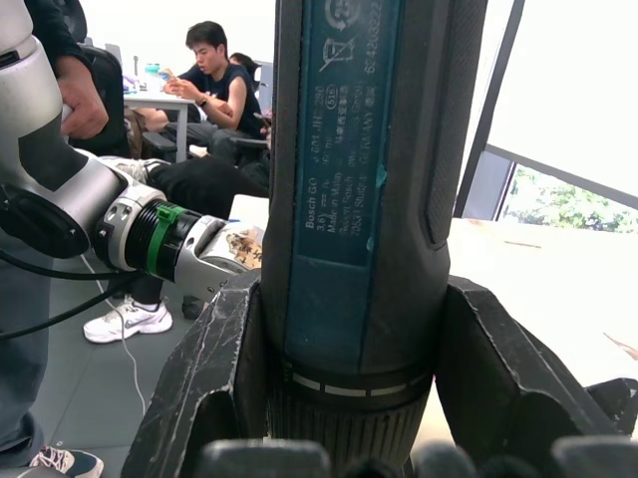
[request] Of the two, the spot at [42, 125] and the spot at [281, 357], which one is farther back?
[reply] spot at [42, 125]
[request] Of the two, the spot at [112, 266] and the spot at [41, 148], which one is farther back?
[reply] spot at [112, 266]
[request] Please tell me the depth of the spot at [285, 147] as seen from the camera. Measure in mm. No need to be exact. Digits only.
[reply] 66
[request] What depth would a depth sensor at the camera report for the spot at [435, 169] in mm? No need to be exact. Digits only.
[reply] 64
